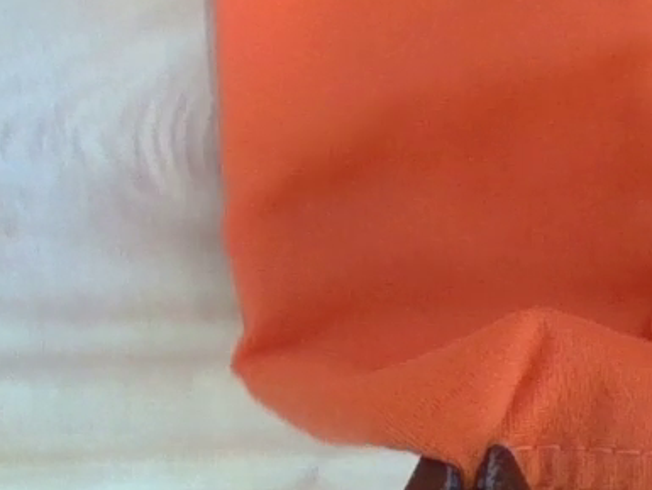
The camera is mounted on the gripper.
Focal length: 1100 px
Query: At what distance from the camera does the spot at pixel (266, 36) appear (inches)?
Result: around 8.9 inches
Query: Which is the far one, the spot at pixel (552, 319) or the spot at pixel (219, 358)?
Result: the spot at pixel (219, 358)
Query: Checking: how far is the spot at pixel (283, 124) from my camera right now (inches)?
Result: around 9.0 inches
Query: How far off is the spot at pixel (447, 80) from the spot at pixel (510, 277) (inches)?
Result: around 1.7 inches
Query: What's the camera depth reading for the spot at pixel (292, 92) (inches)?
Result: around 9.0 inches
